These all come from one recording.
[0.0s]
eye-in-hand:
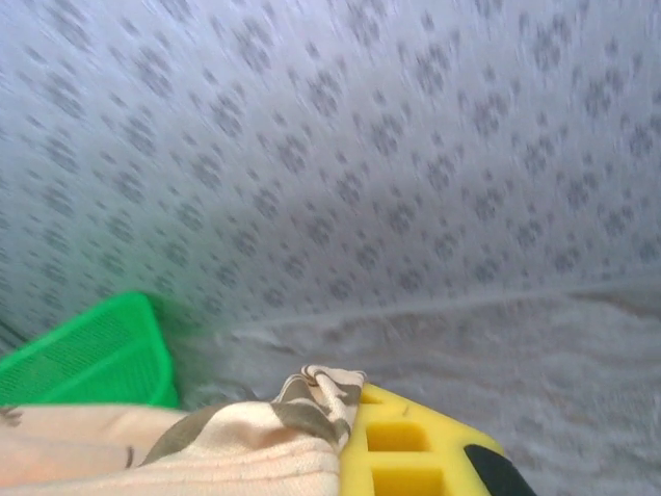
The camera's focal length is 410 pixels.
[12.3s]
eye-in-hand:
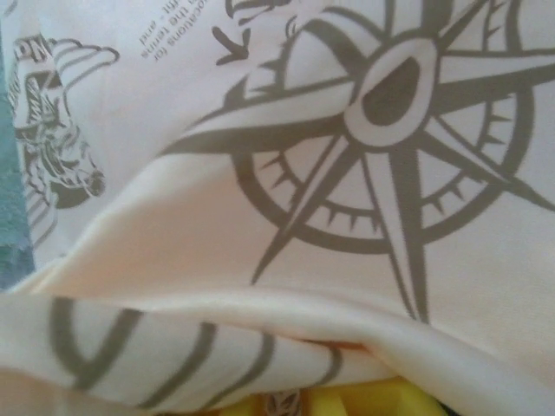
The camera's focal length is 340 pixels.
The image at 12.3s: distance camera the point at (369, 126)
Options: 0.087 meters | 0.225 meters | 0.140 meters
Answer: 0.087 meters
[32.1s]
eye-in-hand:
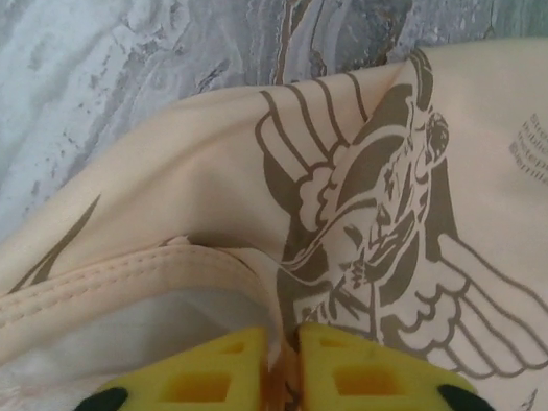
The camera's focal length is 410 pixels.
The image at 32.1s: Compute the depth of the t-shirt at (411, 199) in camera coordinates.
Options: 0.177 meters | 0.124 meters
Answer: 0.124 meters
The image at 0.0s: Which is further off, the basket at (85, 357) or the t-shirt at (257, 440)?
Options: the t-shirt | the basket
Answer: the basket
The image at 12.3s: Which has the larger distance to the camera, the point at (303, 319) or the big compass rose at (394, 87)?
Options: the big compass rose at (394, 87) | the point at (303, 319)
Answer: the big compass rose at (394, 87)
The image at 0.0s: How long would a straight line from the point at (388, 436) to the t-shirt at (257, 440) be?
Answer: 0.023 meters
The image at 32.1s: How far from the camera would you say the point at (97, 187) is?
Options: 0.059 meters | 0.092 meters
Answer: 0.092 meters
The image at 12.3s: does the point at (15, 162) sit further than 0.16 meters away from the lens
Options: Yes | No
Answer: Yes
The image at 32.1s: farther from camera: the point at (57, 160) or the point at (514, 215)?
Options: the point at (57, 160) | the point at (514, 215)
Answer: the point at (514, 215)
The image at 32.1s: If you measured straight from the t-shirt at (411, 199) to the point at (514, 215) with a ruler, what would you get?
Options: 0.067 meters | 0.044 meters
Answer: 0.044 meters
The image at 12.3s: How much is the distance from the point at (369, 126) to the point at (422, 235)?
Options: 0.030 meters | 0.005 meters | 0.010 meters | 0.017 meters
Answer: 0.030 meters
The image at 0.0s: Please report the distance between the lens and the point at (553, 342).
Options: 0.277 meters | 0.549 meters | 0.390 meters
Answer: 0.549 meters
